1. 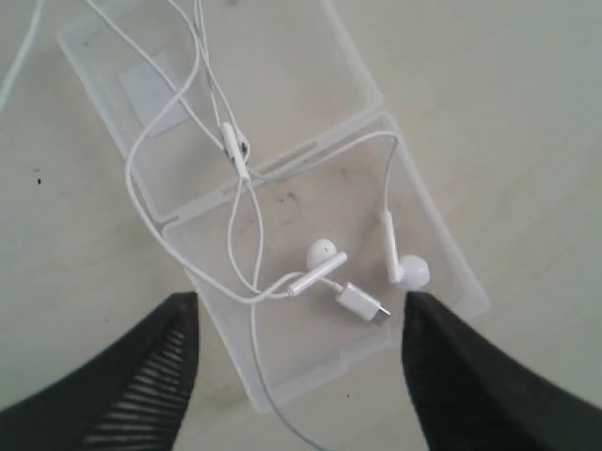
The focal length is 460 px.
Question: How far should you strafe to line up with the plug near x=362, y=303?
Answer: Right by 1.1 inches

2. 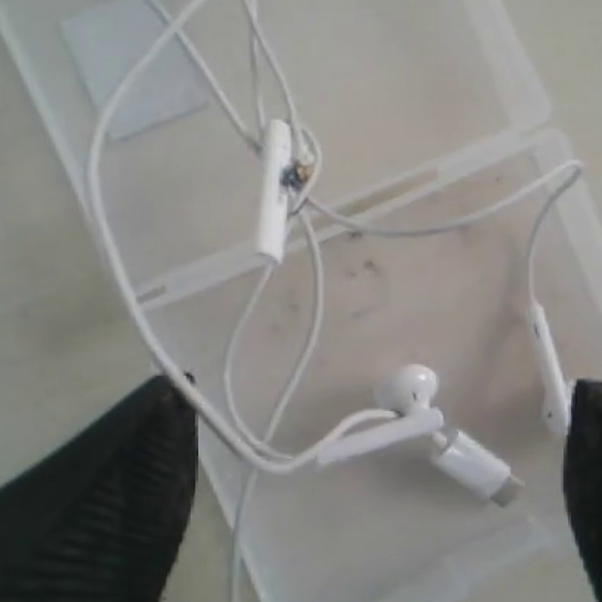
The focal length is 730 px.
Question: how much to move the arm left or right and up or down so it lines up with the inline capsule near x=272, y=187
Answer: Left by 1.0 inches, then up by 1.1 inches

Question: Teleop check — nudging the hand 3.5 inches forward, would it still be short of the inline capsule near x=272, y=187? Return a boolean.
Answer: False

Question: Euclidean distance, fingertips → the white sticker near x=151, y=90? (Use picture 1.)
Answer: Approximately 5.6 inches

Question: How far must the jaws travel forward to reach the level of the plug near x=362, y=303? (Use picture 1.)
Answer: Approximately 3.2 inches

